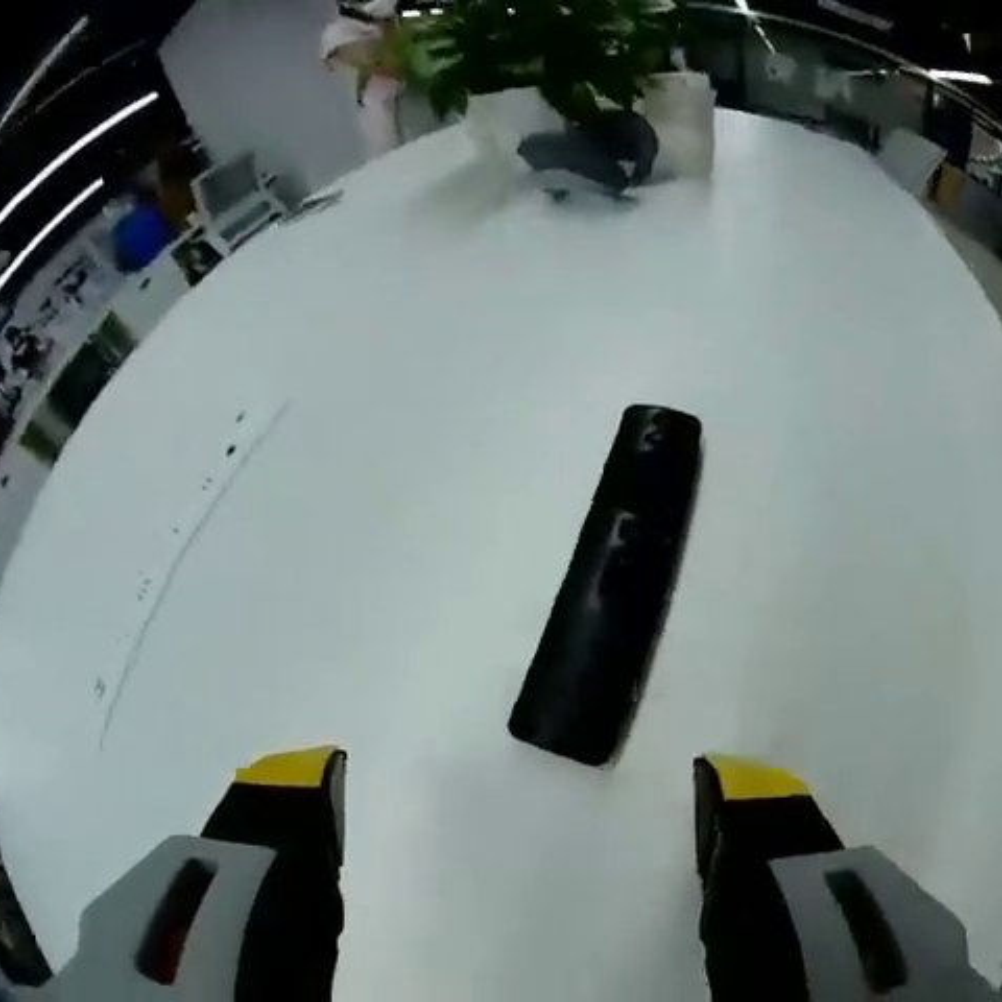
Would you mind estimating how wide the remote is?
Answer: 4.1 cm
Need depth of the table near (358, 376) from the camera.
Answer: 26.7 cm
